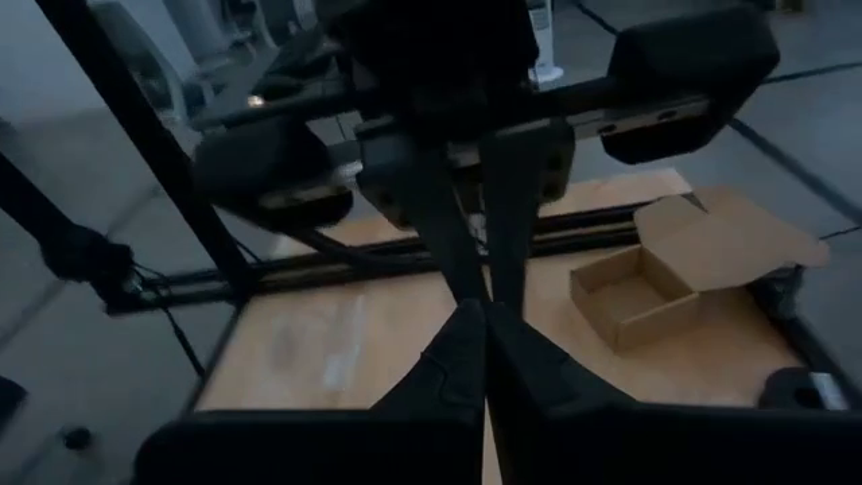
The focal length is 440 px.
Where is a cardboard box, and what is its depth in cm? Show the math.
Pixel: (717, 241)
Endpoints: (578, 308), (773, 216)
Apparent size = √((773 − 578)² + (308 − 216)²) = 216 px
Real size ≈ 26.0 cm
Distance = focal length × real size / apparent size = 440 × 26.0 / 216 = 53.0 cm
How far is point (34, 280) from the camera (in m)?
2.34
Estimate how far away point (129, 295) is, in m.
0.76
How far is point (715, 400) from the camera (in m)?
0.44
